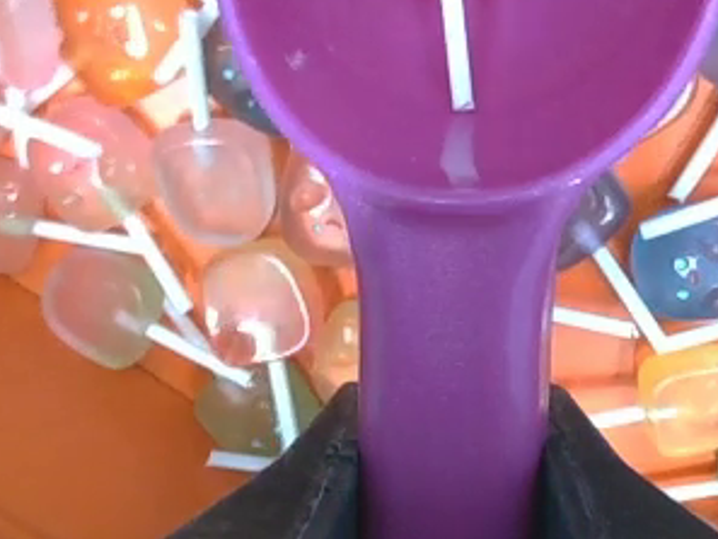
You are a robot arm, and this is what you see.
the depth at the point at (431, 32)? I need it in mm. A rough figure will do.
About 121 mm.
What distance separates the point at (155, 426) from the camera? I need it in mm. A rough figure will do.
About 188 mm.
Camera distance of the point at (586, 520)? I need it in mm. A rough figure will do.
About 89 mm.
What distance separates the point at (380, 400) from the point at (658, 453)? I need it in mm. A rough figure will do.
About 87 mm.
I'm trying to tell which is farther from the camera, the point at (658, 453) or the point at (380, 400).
The point at (658, 453).
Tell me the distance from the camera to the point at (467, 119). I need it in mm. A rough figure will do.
About 114 mm.
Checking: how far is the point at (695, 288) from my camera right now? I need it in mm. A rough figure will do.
About 157 mm.
